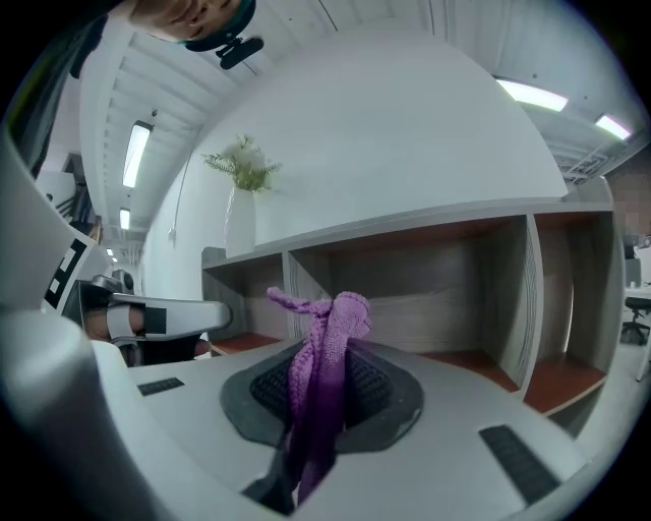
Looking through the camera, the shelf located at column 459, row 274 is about 21.9 centimetres away.
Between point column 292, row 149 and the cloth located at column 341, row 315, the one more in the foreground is the cloth located at column 341, row 315.
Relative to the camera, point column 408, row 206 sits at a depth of 26.5 centimetres.
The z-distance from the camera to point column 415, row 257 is 25.6 centimetres.
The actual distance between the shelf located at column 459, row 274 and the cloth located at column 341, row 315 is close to 25.1 centimetres.
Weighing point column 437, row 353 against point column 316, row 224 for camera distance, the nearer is point column 437, row 353.
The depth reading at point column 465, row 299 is 21.1 centimetres.
